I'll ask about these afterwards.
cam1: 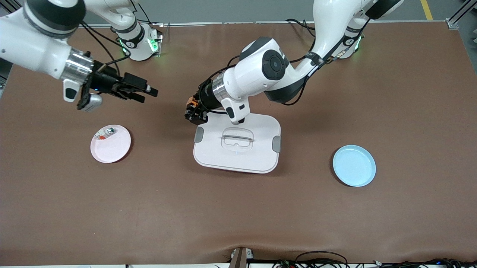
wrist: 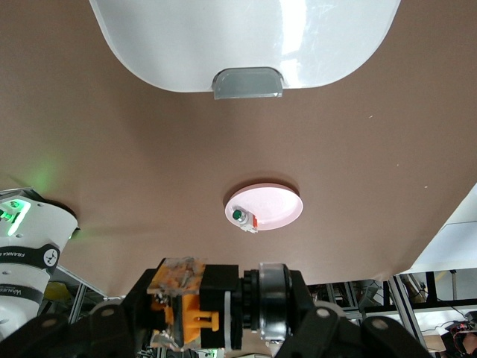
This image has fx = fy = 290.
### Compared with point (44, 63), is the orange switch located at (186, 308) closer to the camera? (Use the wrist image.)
yes

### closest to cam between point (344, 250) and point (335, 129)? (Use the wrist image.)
point (335, 129)

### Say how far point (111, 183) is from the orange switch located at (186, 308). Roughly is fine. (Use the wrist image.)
about 55 cm

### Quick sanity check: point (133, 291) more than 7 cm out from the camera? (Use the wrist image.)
yes

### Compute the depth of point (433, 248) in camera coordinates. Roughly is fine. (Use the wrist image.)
about 94 cm

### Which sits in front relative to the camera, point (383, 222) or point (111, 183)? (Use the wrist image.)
point (111, 183)

